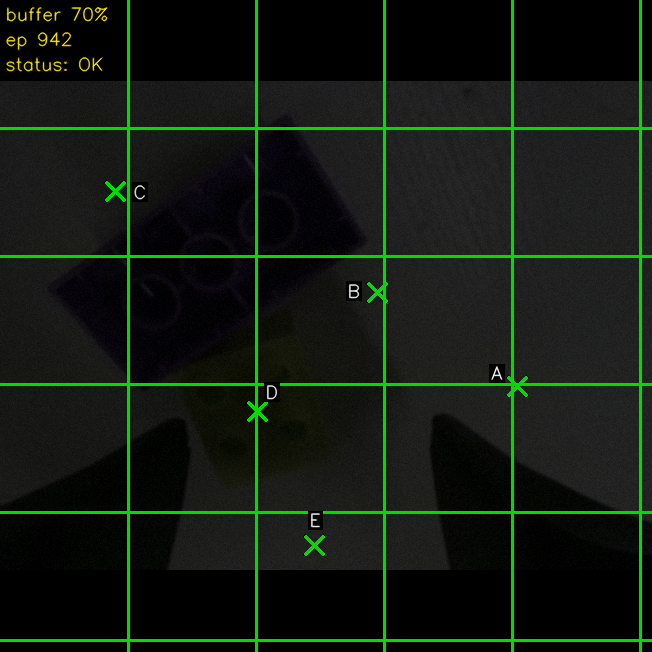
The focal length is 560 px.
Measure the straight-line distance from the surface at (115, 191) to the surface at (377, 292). 71 mm
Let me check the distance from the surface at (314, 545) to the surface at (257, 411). 68 mm
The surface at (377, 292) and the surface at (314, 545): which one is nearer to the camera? The surface at (377, 292)
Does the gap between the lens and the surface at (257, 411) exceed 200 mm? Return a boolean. False
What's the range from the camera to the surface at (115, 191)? 137 mm
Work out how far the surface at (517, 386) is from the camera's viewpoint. 169 mm
